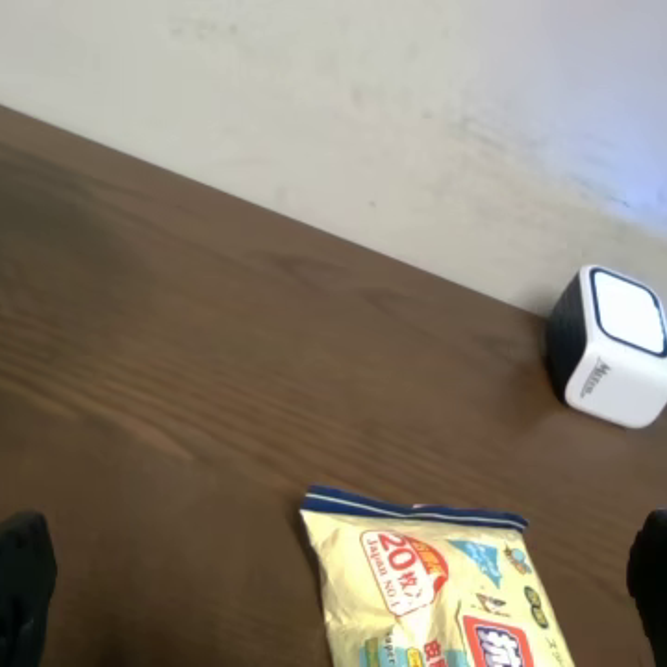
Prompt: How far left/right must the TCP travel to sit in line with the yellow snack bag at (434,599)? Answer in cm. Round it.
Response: right by 4 cm

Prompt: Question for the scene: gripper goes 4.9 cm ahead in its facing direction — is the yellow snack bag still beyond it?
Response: yes

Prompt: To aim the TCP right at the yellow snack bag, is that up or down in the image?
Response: down

